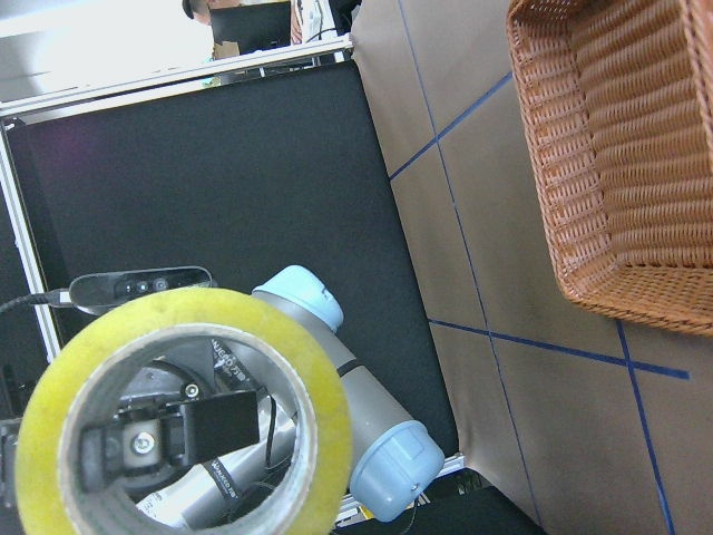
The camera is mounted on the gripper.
**Question:** Quick one: depth of the point at (396,66)? A rough figure will do.
**Answer:** roughly 1131 millimetres

**Question:** Quick one: depth of the point at (136,329)? A rough figure will do.
**Answer:** roughly 211 millimetres

**Question:** Quick one: depth of the point at (135,84)? A rough figure will do.
**Answer:** roughly 1308 millimetres

